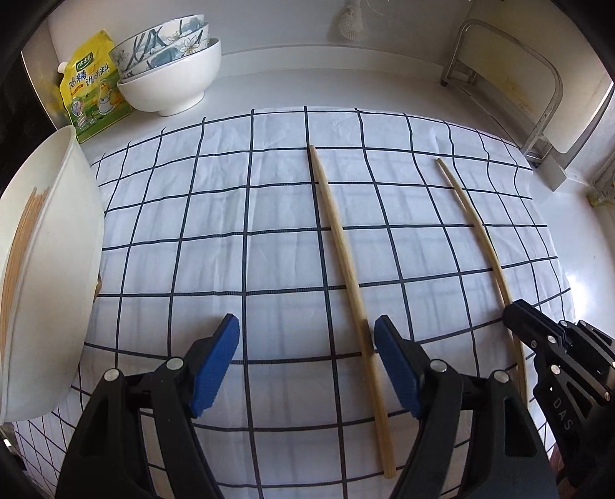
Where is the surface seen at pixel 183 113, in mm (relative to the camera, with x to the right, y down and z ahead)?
(-153, -178, 222)

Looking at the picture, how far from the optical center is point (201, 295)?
0.421 feet

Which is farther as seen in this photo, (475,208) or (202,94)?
(202,94)

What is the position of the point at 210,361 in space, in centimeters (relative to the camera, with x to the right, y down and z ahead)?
(-3.8, 4.0, 8.0)

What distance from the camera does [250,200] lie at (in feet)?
0.514

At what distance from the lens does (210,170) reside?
168 mm

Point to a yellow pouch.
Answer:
(92, 92)

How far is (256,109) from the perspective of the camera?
0.585 ft

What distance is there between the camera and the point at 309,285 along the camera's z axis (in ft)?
0.437

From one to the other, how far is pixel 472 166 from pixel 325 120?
6.09 inches

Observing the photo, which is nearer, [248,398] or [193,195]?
[248,398]

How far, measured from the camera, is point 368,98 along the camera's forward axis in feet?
0.778

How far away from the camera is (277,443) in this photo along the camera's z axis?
0.313ft

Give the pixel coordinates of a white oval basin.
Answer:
(58, 269)

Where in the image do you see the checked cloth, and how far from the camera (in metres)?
(215, 238), 0.144 metres

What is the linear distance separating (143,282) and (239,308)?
72 millimetres

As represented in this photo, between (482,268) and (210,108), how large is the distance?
319 mm

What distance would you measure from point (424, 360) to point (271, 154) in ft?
0.573

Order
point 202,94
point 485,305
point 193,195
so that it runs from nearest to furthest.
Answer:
point 485,305 < point 193,195 < point 202,94

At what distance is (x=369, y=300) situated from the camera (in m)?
0.130
